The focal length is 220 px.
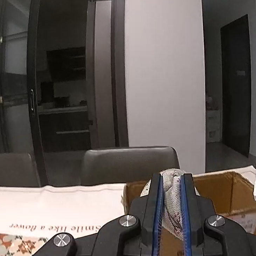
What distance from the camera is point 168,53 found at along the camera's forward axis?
1.442m

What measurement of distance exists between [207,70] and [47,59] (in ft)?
9.066

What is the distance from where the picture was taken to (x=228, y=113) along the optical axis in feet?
10.729

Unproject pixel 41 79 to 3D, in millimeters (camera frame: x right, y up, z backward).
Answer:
(-1244, 657, -2822)

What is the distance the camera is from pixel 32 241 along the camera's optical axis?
43.7cm

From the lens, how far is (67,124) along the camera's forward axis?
9.952 ft

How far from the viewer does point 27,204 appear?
613 mm

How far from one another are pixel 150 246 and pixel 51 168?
295.3 centimetres

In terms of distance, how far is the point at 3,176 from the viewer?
768 mm

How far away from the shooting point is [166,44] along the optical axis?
1429mm

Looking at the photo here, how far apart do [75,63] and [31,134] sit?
4.662 ft

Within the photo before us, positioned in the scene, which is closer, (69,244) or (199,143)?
(69,244)

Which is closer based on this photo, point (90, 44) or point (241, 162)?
point (90, 44)

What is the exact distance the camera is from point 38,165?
1.665m

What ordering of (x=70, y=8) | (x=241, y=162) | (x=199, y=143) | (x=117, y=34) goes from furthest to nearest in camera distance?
(x=241, y=162) → (x=70, y=8) → (x=199, y=143) → (x=117, y=34)

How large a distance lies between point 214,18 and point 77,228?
3757mm

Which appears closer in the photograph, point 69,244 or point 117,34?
point 69,244

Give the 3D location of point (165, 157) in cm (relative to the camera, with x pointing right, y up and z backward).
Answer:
(13.5, -10.9, -77.8)

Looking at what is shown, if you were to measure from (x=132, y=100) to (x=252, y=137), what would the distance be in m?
1.988

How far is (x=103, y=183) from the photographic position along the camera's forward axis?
0.774 meters

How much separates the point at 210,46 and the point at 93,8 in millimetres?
2655

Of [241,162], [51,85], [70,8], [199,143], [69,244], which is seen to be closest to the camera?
[69,244]

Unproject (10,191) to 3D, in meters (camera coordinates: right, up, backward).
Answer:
(-0.453, -0.233, -0.705)
